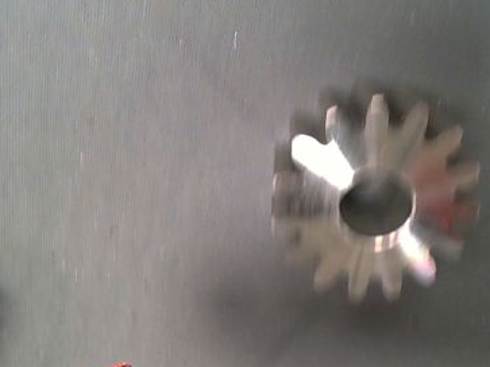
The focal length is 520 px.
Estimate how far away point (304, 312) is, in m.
0.15
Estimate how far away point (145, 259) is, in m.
0.14
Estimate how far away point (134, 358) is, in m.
0.15
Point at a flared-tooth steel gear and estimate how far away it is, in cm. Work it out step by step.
Position in the image: (369, 201)
Endpoints: (375, 95), (375, 278)
Apparent size = 278 − 95 = 183 px
Actual size ≈ 3.9 cm
Depth = focal length × actual size / apparent size = 520 × 3.9 / 183 = 11.1 cm
